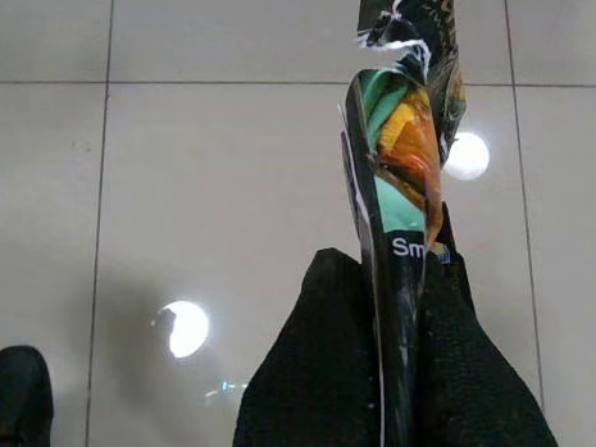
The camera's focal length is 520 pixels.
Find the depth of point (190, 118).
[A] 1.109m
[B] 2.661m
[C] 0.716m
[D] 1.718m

[C]

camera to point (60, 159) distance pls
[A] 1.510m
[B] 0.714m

[B]

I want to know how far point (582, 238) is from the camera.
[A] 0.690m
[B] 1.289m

[A]

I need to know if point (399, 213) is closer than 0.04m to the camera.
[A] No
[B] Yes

[A]

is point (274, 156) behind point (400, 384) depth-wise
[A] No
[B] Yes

[B]

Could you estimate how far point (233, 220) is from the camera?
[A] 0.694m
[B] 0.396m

[A]

